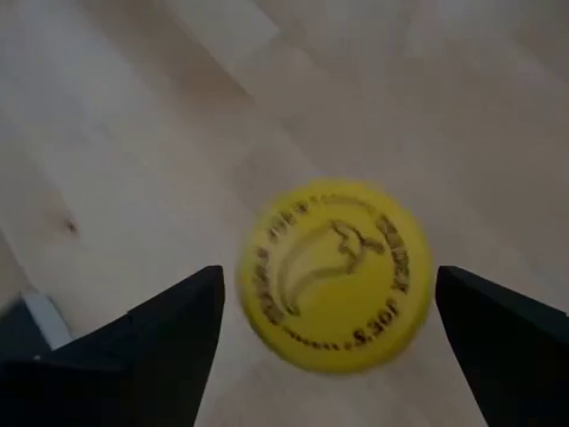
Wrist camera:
I'm about to grab the yellow-lidded jar. How wide is it, in millimetres? Roughly is fine.
About 45 millimeters.

